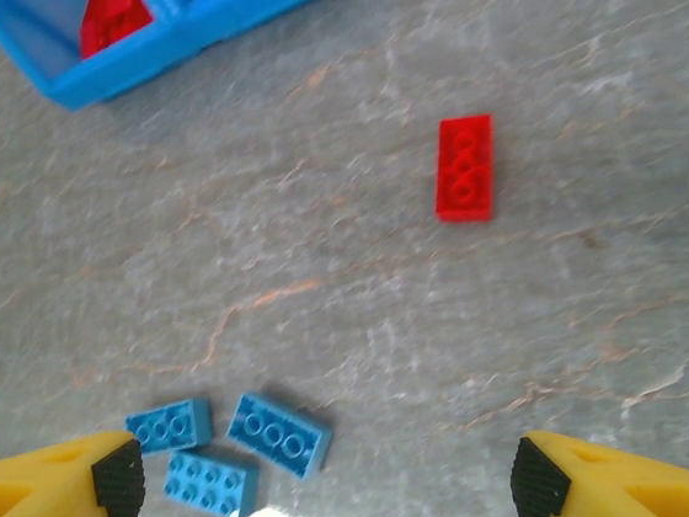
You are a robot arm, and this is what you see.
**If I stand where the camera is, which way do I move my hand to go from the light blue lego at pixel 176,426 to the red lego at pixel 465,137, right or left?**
right

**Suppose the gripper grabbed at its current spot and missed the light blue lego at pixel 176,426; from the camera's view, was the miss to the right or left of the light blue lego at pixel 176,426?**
right

